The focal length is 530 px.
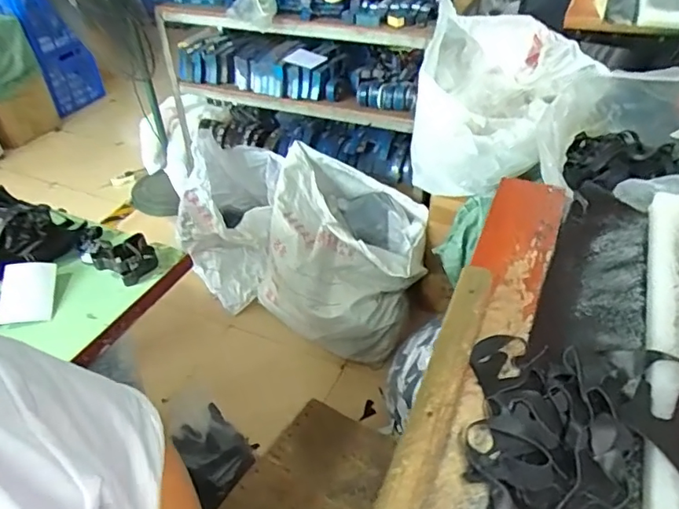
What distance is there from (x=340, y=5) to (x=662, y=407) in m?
1.457

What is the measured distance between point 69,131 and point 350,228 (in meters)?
1.598

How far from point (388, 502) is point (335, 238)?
1319 mm

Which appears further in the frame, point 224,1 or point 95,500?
point 224,1

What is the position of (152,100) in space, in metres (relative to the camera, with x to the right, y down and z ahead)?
(-0.797, -0.656, 2.262)

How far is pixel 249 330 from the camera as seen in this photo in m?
1.960

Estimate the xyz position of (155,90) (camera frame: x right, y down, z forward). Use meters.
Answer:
(-0.773, -0.690, 2.242)

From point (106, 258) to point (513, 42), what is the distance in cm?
130.2

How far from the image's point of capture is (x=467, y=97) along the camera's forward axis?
152.2 cm

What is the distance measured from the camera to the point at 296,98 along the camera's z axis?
1.822 metres

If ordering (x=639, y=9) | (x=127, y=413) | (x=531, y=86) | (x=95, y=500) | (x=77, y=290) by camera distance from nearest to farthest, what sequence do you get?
(x=95, y=500), (x=127, y=413), (x=77, y=290), (x=531, y=86), (x=639, y=9)

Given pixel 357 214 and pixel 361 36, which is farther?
pixel 357 214

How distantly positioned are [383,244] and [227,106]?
0.937 metres

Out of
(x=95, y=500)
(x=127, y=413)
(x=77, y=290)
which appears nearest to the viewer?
(x=95, y=500)

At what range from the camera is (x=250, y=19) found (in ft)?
5.290

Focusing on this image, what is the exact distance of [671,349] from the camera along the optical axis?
2.066 ft

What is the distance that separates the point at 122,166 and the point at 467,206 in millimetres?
1644

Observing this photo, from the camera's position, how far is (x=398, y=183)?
201.8 centimetres

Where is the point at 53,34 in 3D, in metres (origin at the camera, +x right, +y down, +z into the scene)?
(-1.244, -0.956, 2.317)

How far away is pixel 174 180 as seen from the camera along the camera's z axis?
2.375m

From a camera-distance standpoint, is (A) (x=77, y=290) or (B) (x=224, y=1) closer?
(A) (x=77, y=290)

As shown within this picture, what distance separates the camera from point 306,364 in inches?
73.51

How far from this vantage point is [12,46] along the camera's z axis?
2.279m
